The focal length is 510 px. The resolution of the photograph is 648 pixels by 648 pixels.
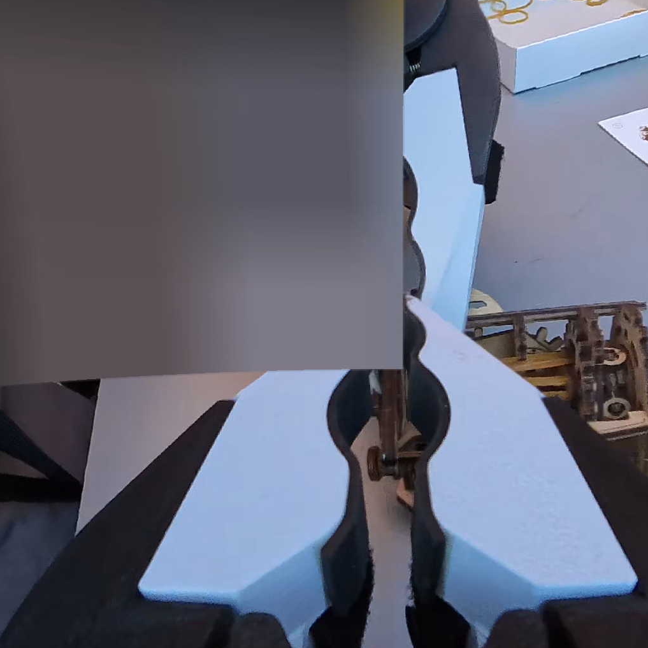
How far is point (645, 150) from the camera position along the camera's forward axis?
0.308 metres

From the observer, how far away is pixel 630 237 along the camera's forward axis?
0.263m

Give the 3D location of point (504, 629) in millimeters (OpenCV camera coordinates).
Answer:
(21, 35, 55)

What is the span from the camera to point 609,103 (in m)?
0.352

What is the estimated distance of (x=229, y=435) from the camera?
0.090 meters

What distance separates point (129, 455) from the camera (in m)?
0.249

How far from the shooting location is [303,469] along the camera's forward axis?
0.081 m

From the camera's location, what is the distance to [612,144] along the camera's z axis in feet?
1.050

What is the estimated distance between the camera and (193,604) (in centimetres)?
6.5

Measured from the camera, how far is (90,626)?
63mm
